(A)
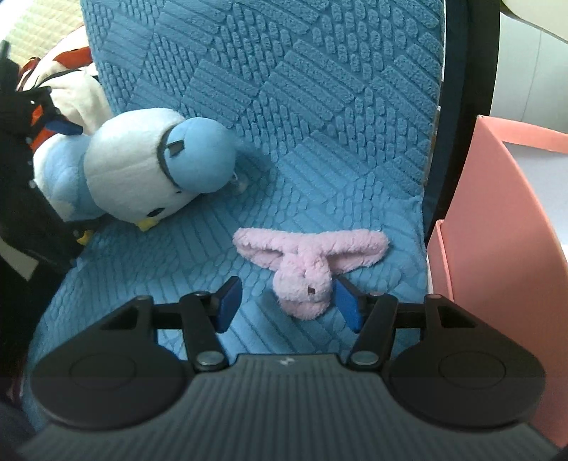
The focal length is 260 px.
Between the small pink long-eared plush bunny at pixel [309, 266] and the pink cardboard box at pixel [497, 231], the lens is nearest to the pink cardboard box.
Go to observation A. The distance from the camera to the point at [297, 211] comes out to 9.3 inches.
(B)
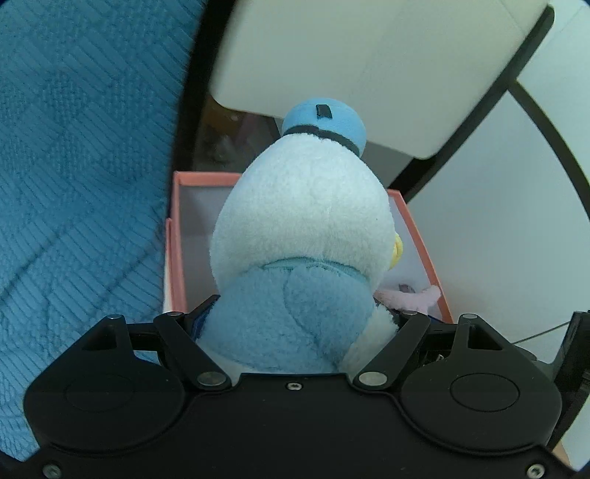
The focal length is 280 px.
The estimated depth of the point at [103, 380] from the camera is 1.9 inches.
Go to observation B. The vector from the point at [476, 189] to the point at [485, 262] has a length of 4.8 inches.
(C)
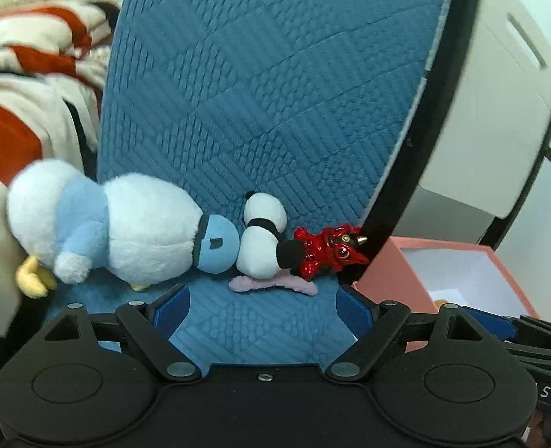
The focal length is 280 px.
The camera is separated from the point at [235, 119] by 11.1 inches.
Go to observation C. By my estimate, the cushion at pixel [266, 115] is 11.2 inches from the camera.
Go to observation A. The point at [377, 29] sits 5.6 inches from the camera.
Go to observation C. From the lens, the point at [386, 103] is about 11.2 inches away.
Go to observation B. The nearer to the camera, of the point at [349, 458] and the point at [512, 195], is the point at [349, 458].
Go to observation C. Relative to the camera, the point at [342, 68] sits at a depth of 10.3 inches.
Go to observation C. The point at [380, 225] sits 14.1 inches from the camera.
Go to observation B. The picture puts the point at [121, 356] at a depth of 2.4 inches.
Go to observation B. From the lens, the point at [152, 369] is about 2.3 inches away.
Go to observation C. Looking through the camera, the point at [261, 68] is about 10.1 inches away.
